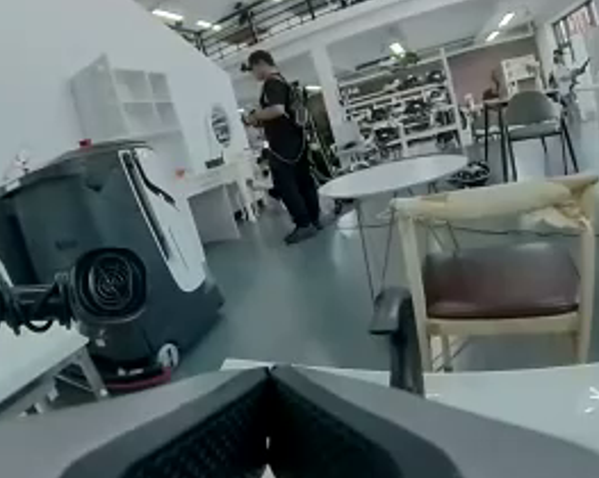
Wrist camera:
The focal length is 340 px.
Give me the depth of the point at (x=565, y=388). Round it. -> ~0.4 meters
Estimate the true distance between the point at (x=7, y=160) and the point at (x=565, y=388). Round it. -> ~2.8 meters
How far is the point at (x=552, y=262) to the point at (x=233, y=60)? Round it. -> ~6.3 meters
